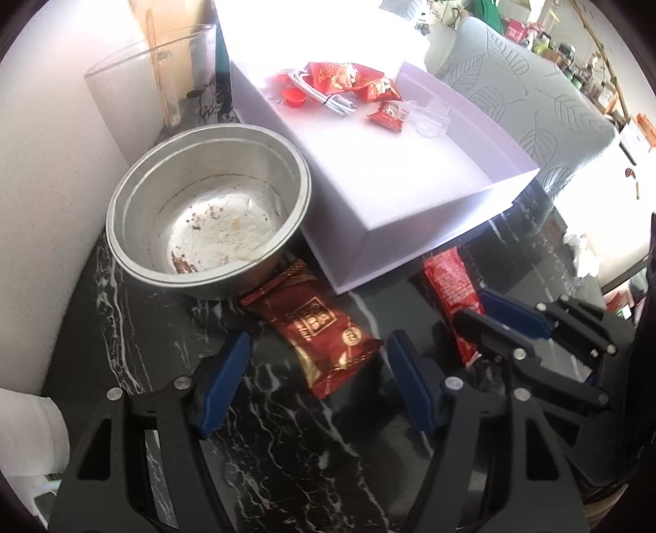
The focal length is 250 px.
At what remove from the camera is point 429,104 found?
242 mm

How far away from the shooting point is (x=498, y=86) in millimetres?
332

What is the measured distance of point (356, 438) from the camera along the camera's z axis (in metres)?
0.105

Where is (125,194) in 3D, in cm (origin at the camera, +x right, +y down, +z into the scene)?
(-9.6, -3.5, 9.4)

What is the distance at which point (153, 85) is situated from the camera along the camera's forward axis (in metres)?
0.103

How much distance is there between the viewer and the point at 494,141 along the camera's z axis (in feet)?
0.626

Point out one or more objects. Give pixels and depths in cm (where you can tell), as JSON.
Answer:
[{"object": "clear plastic cup", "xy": [164, 86]}, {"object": "used metal bowl", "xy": [205, 205], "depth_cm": 15.0}, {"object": "sachet", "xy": [447, 283], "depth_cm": 14.0}, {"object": "brown snack packet", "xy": [324, 328], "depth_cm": 11.9}]

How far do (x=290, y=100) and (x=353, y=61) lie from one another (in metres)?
0.110

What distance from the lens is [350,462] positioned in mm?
98

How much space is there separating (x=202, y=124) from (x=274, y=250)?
4.22 inches

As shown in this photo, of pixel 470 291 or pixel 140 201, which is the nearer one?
pixel 140 201

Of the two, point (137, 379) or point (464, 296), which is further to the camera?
point (464, 296)

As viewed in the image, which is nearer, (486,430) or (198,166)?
(486,430)

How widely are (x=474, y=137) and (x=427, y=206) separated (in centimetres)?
20.1

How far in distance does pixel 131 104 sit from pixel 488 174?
1.046 feet

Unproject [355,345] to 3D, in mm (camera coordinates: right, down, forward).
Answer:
(17, 40, 116)

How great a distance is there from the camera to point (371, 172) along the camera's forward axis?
18.8 cm

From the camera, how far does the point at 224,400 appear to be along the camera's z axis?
73 mm
